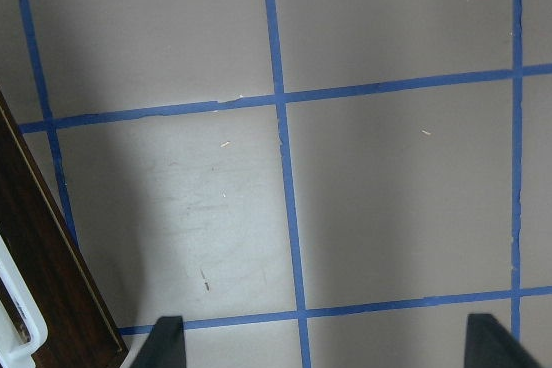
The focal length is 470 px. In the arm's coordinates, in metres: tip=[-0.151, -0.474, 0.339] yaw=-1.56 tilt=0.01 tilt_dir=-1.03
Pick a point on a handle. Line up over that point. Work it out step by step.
Handle: pixel (13, 353)
Where the gripper would land: (305, 184)
Gap right in the image ≈ -0.223 m
Gap up in the image ≈ -0.101 m
Image right, in the arm's axes = (cos(yaw), sin(yaw)) = (cos(-1.56), sin(-1.56)) = (0.011, -1.000)
Image up, in the arm's axes = (-sin(yaw), cos(yaw)) = (1.000, 0.011)
Move = gap right × image right + gap up × image up = -0.223 × (0.011, -1.000) + (-0.101) × (1.000, 0.011) = (-0.103, 0.222) m
Goal = tip + move = (-0.151, -0.474) + (-0.103, 0.222) = (-0.254, -0.252) m
Distance to move = √((-0.103)² + 0.222²) = 0.245 m
Lined up before moving (within 0.02 m)? 0.245 ≥ 0.02, so no
